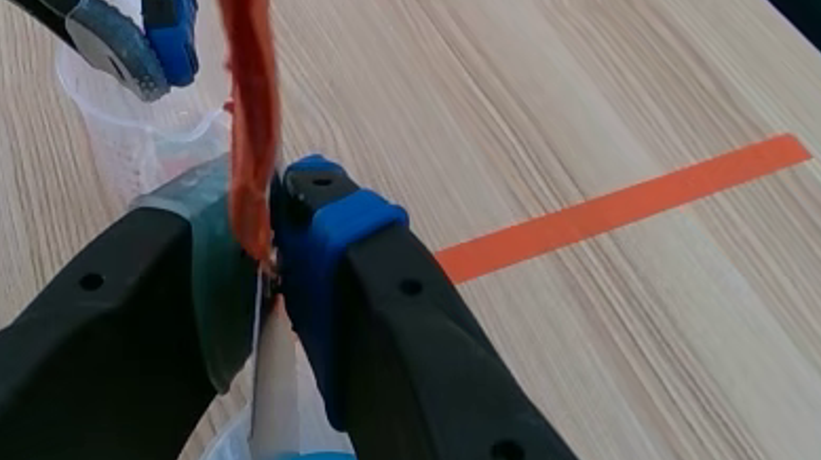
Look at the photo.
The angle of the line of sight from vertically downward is 33°.
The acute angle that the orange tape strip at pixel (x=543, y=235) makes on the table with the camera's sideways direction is 24°.
